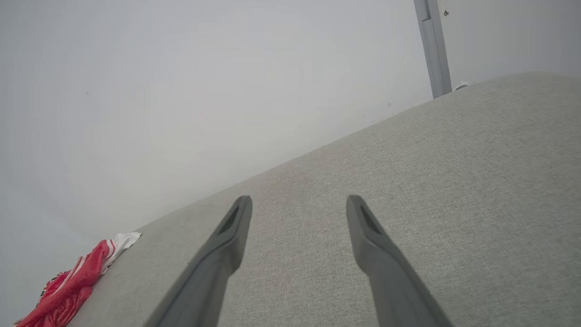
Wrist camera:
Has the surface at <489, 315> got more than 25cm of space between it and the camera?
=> no
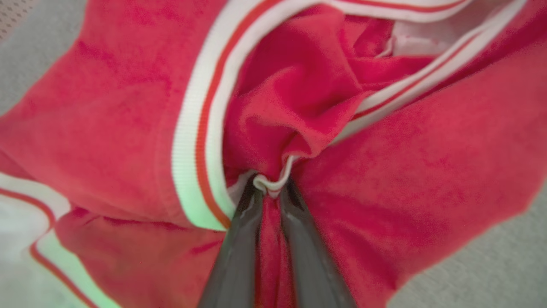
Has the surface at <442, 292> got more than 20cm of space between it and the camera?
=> no
